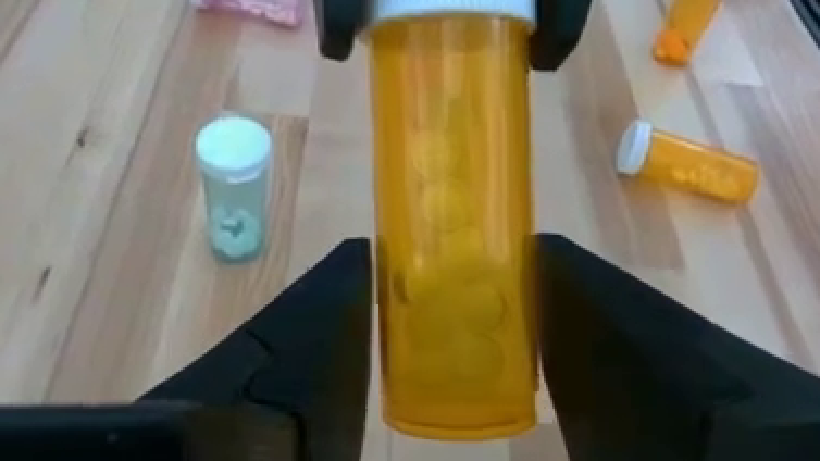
Carrying the white cap at (x=231, y=140) to the orange medicine bottle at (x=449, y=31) means a horizontal move to the right in the frame.
the orange medicine bottle is the destination; in depth from the camera, the white cap at (x=231, y=140) goes closer
Sliding the orange medicine bottle over to the white cap at (x=231, y=140) would move it in the image in this vertical direction: down.
